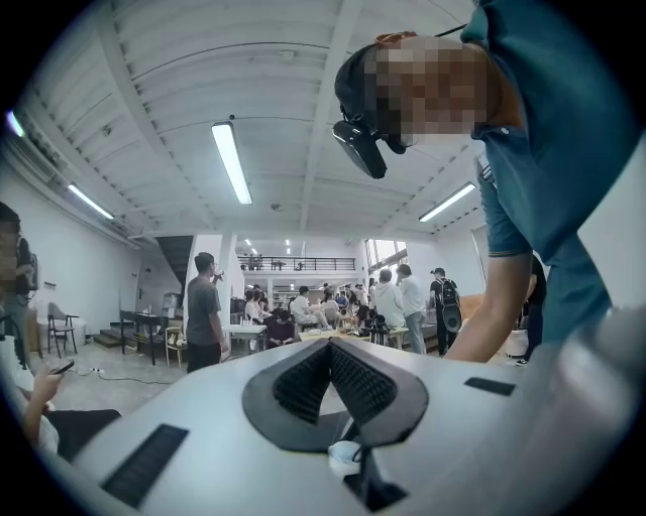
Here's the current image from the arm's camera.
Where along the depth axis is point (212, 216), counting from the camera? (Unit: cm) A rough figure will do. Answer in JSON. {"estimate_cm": 244}
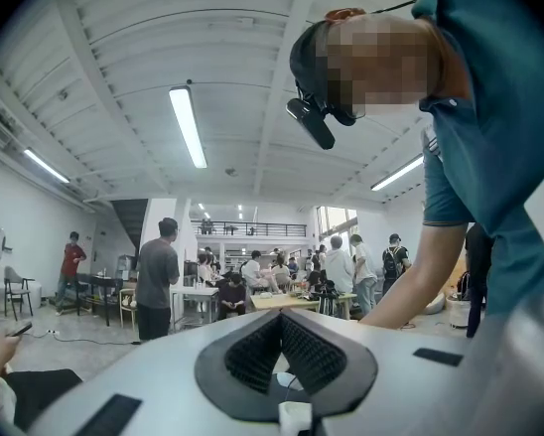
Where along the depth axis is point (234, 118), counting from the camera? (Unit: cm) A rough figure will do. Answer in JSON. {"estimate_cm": 157}
